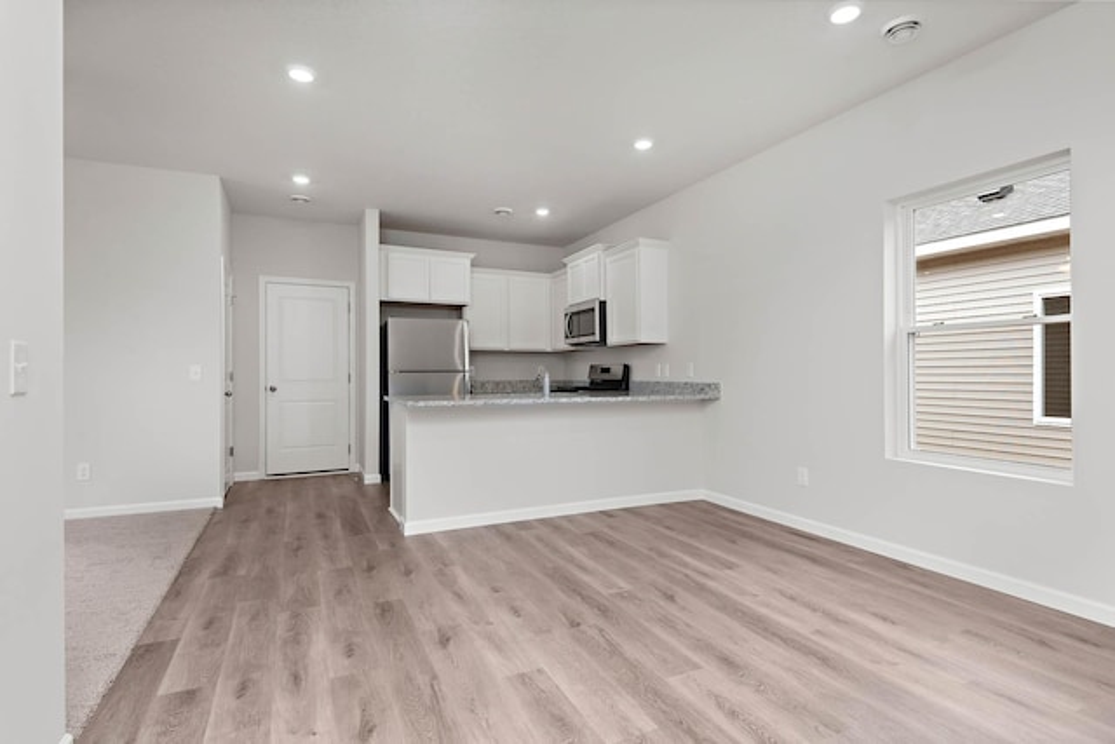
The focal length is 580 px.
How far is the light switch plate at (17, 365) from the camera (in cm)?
128.3
